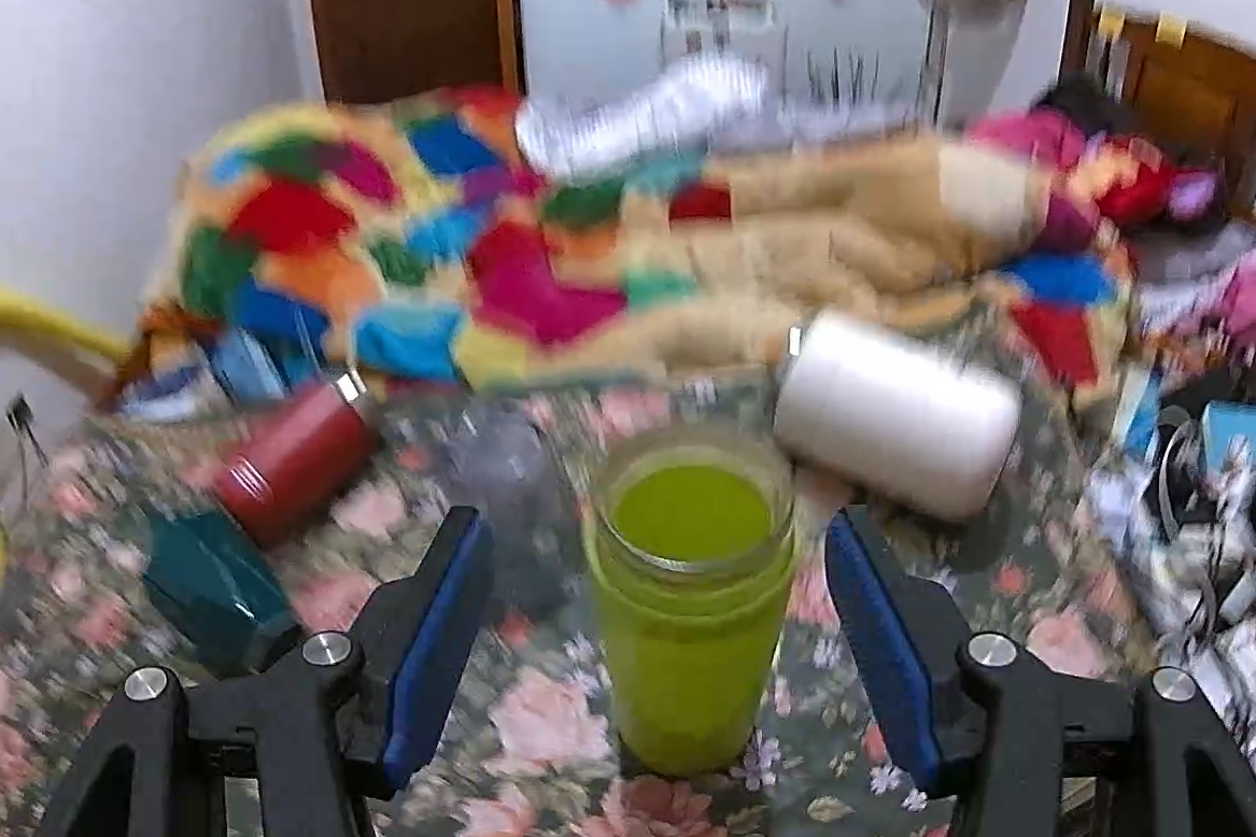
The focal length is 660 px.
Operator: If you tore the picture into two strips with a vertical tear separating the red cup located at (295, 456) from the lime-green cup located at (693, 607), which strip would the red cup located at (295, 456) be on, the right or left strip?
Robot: left
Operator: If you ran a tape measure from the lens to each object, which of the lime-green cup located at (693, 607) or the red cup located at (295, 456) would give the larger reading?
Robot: the red cup
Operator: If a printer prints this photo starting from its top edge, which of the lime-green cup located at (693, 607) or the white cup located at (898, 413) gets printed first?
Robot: the white cup
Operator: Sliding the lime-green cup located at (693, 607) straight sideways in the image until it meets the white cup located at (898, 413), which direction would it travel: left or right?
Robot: right
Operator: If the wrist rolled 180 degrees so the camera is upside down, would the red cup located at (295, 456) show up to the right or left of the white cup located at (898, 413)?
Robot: right
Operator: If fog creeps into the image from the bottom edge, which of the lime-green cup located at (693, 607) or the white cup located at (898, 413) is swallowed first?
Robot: the lime-green cup
